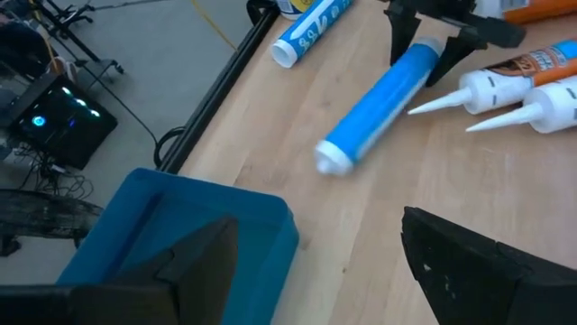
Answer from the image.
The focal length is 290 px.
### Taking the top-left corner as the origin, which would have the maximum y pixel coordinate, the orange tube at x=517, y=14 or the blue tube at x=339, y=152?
The blue tube.

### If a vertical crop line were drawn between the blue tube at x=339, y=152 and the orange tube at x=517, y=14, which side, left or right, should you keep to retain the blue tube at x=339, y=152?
Left.

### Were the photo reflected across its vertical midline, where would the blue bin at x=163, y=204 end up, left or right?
Right.

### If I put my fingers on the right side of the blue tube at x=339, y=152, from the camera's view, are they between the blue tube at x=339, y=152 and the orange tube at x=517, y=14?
Yes.

